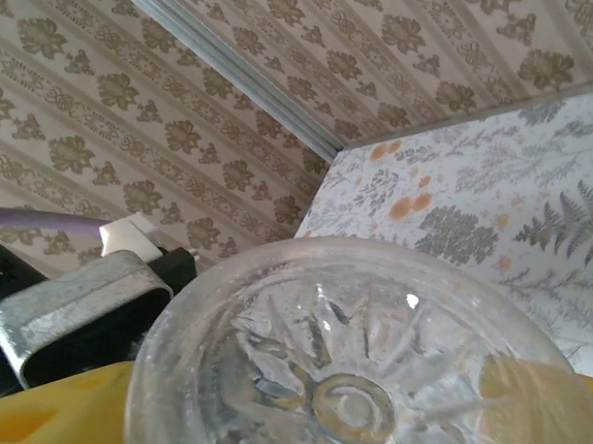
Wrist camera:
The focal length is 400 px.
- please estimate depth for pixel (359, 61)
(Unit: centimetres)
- I'd estimate 66.6 cm.
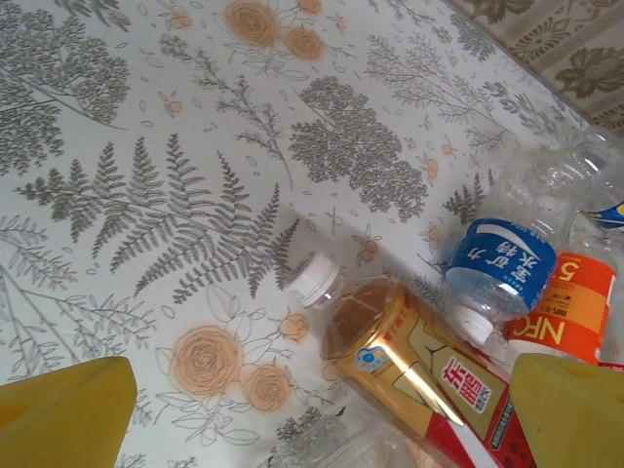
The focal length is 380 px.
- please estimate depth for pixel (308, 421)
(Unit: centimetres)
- I'd estimate 23.5 cm.
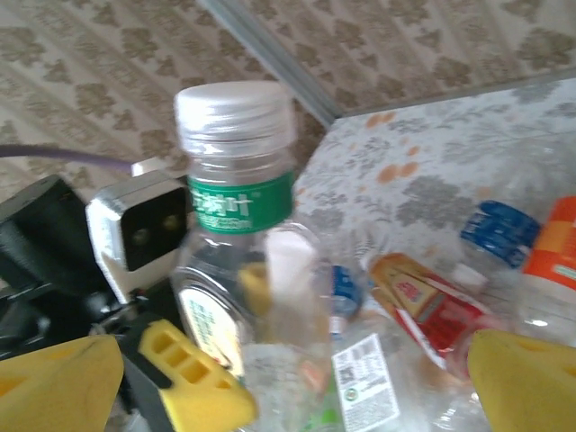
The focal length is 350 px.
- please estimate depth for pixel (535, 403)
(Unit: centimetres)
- I'd estimate 7.0 cm.
